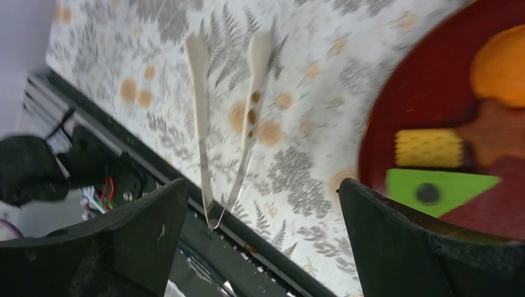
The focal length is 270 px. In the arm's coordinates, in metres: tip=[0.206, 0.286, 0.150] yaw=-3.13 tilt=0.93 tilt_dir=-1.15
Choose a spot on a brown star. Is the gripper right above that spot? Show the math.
Brown star: pixel (494, 132)
Where the gripper would land: (331, 162)
Gap right in the image ≈ 0.127 m
Gap up in the image ≈ 0.029 m
Image right, in the arm's axes = (cos(yaw), sin(yaw)) = (cos(-3.13), sin(-3.13)) = (-1.000, -0.012)
Image up, in the arm's axes = (-sin(yaw), cos(yaw)) = (0.012, -1.000)
Move = gap right · image right + gap up · image up = 0.127 · (-1.000, -0.012) + 0.029 · (0.012, -1.000) = (-0.127, -0.031) m
New position = tip + move = (0.206, 0.286) + (-0.127, -0.031) = (0.079, 0.255) m
Distance to move = √((-0.127)² + (-0.031)²) = 0.131 m
Lined up (within 0.02 m)? 0.131 ≥ 0.02, so no
